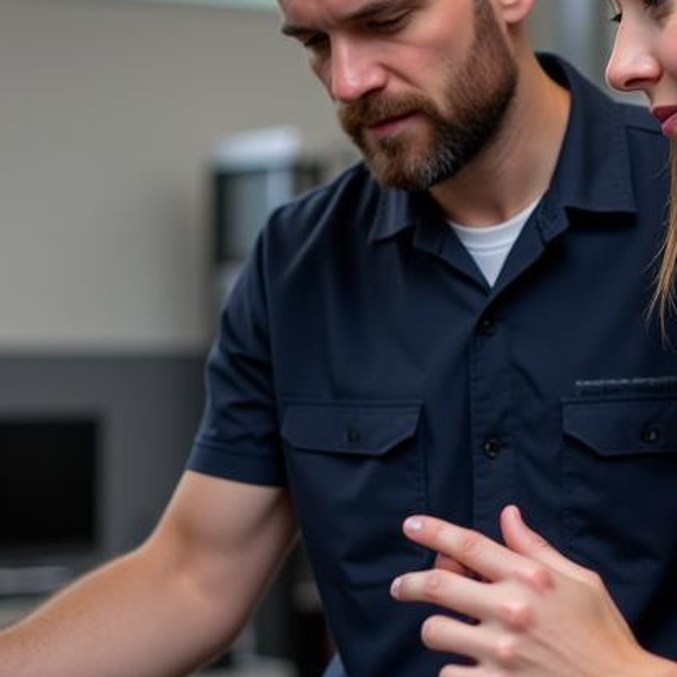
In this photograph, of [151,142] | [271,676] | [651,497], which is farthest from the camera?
[151,142]

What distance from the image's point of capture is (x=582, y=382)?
5.94 feet

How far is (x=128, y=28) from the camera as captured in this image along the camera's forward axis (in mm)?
7168

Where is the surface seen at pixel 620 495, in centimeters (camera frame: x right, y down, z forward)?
(26, 14, 178)

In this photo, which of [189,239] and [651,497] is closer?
[651,497]

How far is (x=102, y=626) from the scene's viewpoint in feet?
6.10

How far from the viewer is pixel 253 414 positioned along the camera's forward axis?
6.42 ft

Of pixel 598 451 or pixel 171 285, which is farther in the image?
pixel 171 285

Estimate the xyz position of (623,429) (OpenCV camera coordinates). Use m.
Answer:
(0.26, 0.08, 1.78)

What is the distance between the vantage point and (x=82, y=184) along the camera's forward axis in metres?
7.06

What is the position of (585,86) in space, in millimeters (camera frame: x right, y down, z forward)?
(248, -255, 1961)

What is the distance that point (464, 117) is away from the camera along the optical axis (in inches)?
69.9

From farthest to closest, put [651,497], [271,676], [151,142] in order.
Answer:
[151,142] > [271,676] > [651,497]

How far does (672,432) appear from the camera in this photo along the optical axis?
5.82ft

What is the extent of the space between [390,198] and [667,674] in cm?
89

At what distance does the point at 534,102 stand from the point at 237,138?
5569 millimetres

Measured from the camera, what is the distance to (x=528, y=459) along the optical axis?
5.97 feet

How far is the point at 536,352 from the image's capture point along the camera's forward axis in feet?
6.00

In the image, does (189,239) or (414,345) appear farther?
(189,239)

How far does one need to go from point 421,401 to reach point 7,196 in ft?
17.2

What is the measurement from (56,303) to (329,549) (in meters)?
5.27

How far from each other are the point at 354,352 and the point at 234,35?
5.68 meters

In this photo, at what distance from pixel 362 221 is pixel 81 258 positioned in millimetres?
5208
